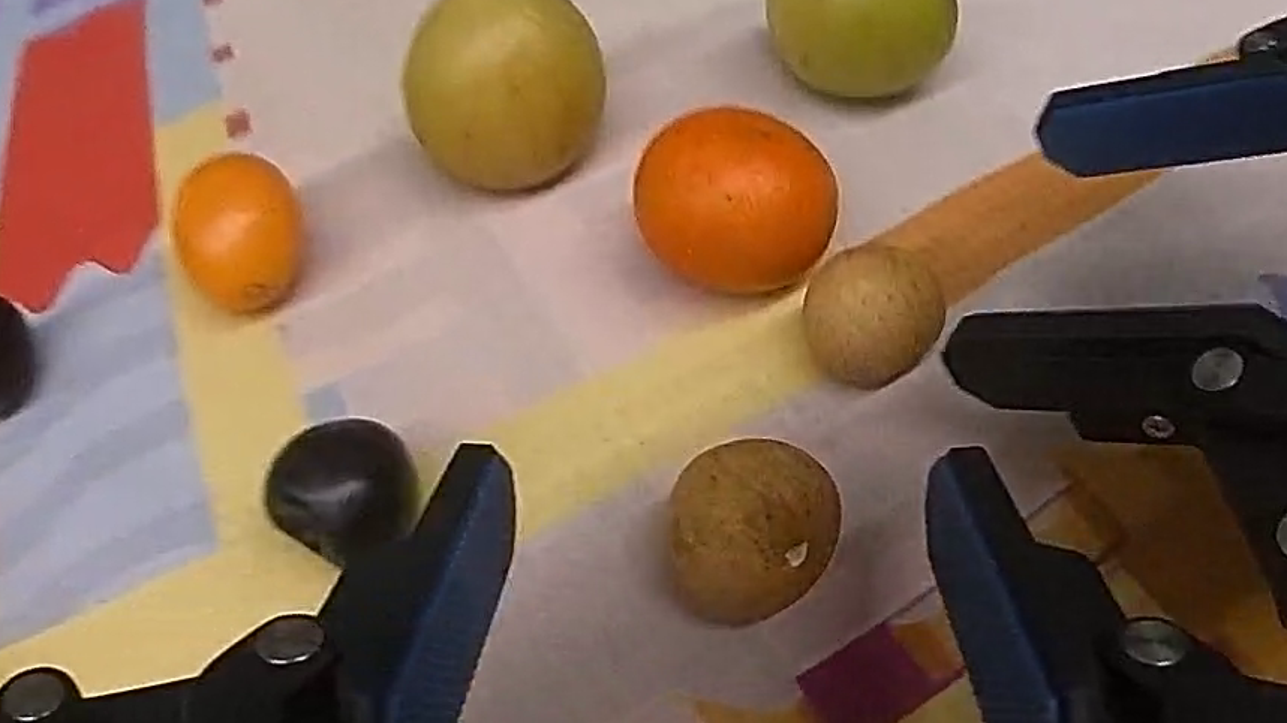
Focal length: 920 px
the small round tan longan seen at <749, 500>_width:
1 inch.
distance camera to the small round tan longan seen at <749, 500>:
5 inches.
